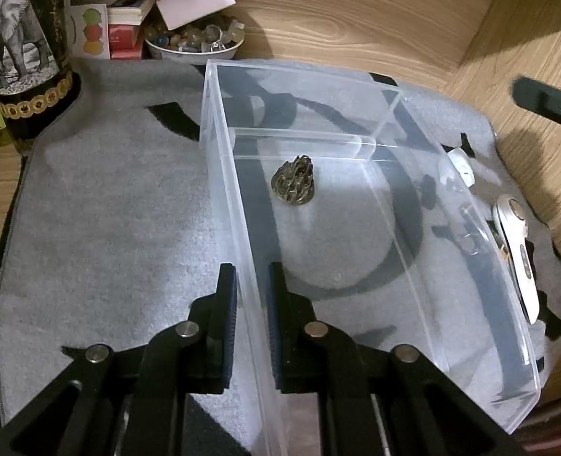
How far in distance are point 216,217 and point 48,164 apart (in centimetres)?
13.3

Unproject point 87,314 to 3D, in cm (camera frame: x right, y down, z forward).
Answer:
(-10.6, 5.2, 13.5)

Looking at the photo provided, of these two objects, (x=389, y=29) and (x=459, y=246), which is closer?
(x=459, y=246)

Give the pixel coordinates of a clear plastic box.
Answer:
(419, 271)

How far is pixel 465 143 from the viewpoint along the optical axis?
36.0cm

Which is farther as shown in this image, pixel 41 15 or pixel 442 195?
pixel 442 195

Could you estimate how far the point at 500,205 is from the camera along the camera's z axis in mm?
295

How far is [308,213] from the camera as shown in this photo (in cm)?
21.4

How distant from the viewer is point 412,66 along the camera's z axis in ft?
1.34

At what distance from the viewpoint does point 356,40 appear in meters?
0.35

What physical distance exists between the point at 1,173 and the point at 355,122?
0.30 meters

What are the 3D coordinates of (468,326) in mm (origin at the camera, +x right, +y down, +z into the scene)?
(146, 79, 185)

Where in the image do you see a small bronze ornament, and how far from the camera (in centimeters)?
[294, 185], 20.4 centimeters

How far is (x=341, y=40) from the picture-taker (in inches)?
13.85

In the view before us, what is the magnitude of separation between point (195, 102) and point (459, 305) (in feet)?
0.91

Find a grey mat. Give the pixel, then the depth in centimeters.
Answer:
(108, 224), 16.5 centimeters

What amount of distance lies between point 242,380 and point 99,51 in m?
0.28

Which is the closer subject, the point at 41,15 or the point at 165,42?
the point at 41,15

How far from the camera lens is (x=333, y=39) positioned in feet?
1.14

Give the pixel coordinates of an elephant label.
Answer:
(17,32)

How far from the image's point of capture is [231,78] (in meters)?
0.17
